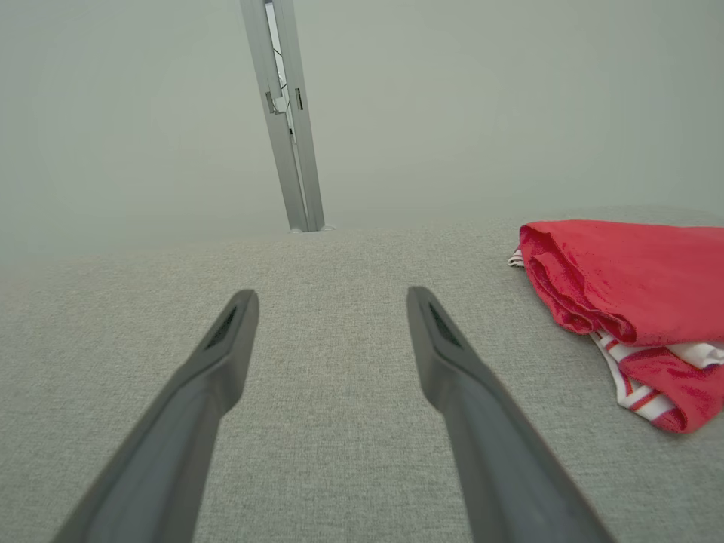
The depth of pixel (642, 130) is 66 cm.
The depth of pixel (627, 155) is 68 cm.
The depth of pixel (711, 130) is 65 cm.
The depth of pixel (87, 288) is 37 cm.
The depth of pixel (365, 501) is 18 cm.
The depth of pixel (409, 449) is 20 cm.
